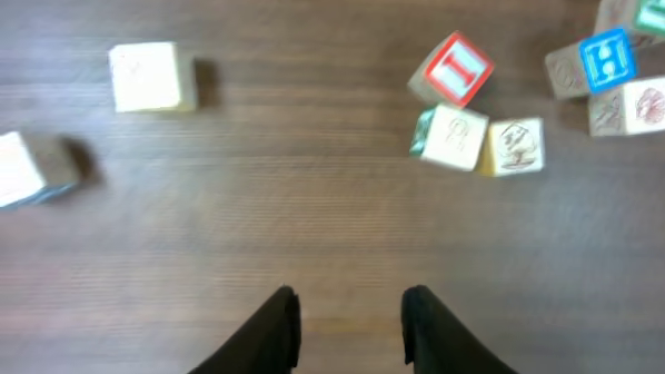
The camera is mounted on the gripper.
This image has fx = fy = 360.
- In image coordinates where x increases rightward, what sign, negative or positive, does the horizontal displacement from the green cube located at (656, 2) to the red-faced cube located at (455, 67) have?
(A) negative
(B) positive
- A
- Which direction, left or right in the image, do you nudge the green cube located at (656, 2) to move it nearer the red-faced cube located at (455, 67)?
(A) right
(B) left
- B
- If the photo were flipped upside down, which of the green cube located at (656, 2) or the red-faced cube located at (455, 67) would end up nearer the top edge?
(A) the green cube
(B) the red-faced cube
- B
